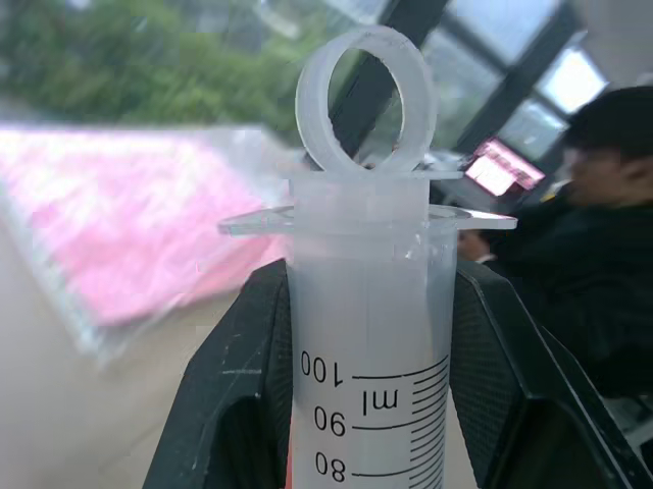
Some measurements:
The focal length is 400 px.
Operator: Report the depth value at the point at (402, 84).
Robot: 8.4 cm
Operator: what's the real distance the point at (402, 84) to the point at (438, 437)
Robot: 7.7 cm
Operator: how far away is the point at (363, 232) from the camera in this shot
Robot: 7.5 cm
Operator: Tell me the distance from the viewpoint to the point at (438, 437).
Robot: 8.9 cm
